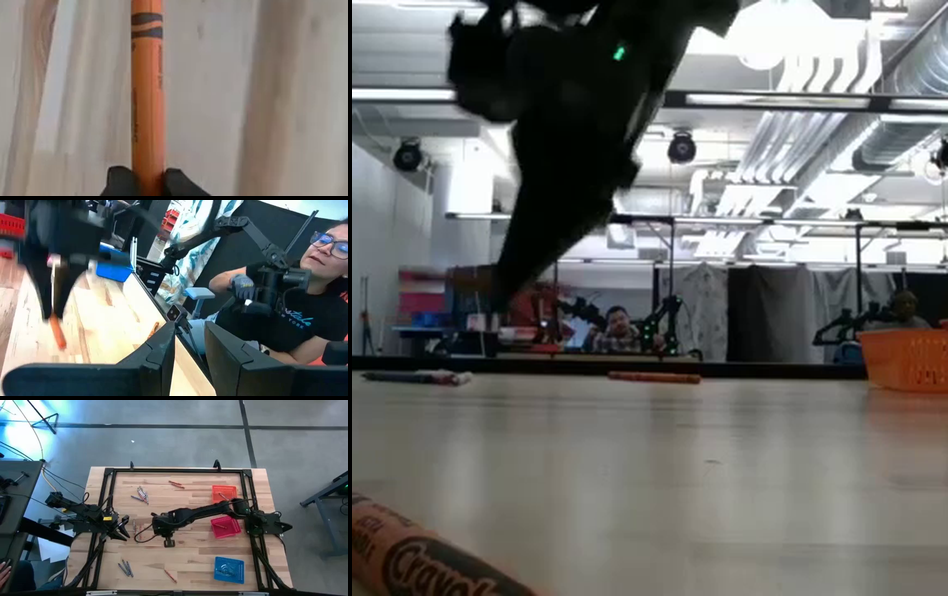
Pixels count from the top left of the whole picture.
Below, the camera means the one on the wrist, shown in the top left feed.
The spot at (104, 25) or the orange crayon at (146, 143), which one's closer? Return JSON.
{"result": "orange crayon at (146, 143)"}
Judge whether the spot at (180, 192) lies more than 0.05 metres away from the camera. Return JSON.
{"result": true}
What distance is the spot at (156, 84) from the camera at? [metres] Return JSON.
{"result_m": 0.102}
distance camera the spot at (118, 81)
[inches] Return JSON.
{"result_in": 6.8}
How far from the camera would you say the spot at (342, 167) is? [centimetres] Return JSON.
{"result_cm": 17.4}
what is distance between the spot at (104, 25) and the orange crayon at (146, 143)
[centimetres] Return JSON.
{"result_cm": 9.0}
